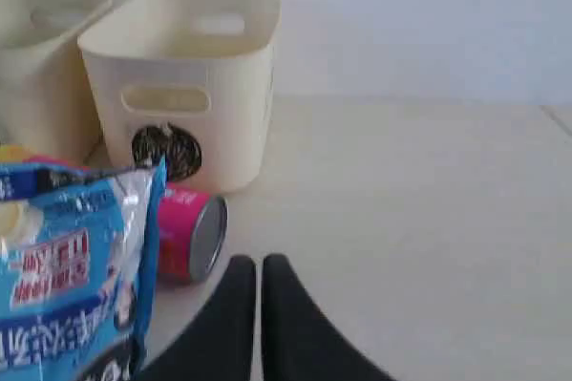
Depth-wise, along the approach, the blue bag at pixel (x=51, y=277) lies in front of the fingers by 4 in.
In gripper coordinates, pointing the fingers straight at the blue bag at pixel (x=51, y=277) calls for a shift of 4 in left and 3 in down.
